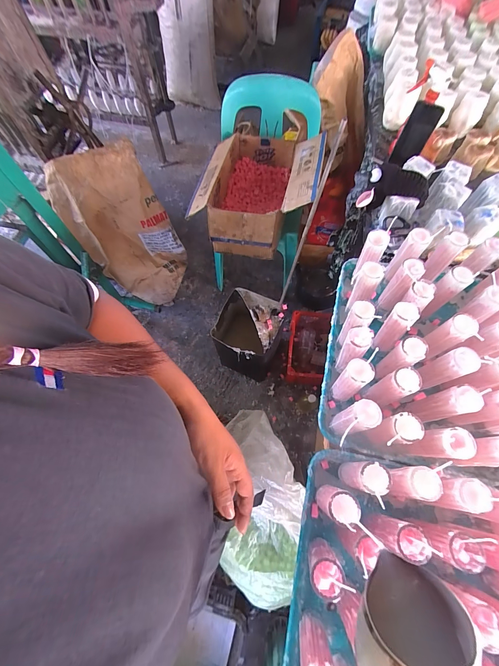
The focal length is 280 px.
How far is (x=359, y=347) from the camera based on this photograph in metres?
0.473

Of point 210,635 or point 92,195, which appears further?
point 92,195

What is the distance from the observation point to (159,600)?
0.177 metres

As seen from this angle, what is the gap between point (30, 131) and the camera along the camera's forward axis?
122.9 cm

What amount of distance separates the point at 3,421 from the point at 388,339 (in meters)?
0.570

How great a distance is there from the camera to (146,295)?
4.981 ft

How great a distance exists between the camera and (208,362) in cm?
141.0

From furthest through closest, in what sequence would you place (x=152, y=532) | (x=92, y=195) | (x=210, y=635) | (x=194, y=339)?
(x=194, y=339), (x=92, y=195), (x=210, y=635), (x=152, y=532)

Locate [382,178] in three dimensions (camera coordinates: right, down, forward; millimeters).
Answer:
(329, -382, 706)

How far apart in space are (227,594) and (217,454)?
109.3 cm

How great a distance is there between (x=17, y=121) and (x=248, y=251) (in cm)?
112.4

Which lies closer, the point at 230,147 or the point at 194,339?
the point at 230,147

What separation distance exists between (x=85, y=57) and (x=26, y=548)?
2.194m

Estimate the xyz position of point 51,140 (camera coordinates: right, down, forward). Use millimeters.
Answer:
(-913, -886, 1308)

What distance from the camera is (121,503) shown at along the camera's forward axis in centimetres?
18.5

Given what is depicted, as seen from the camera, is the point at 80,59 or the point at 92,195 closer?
the point at 92,195

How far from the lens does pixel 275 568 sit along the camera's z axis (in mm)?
842

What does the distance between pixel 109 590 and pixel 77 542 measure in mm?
33

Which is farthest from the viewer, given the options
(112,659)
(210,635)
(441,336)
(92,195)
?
(92,195)

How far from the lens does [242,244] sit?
105.2 centimetres

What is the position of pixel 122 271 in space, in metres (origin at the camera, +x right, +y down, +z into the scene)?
(-0.646, -0.311, 1.445)

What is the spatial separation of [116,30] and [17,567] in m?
1.986

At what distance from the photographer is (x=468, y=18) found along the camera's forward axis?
1.093 metres
